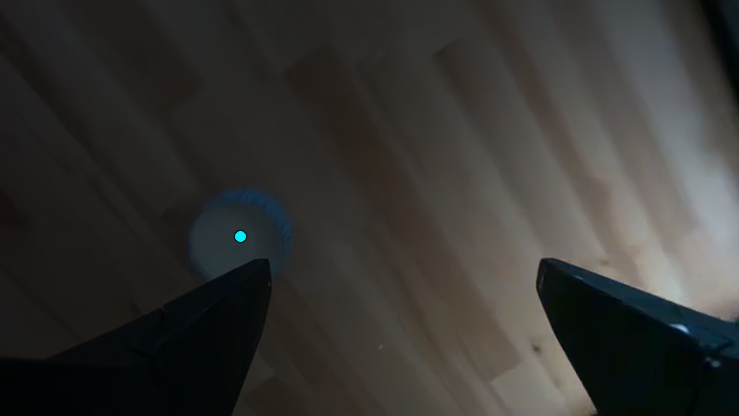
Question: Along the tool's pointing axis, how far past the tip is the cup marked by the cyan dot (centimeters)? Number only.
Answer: 11.8

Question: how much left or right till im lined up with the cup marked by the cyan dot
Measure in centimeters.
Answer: 9.7 left

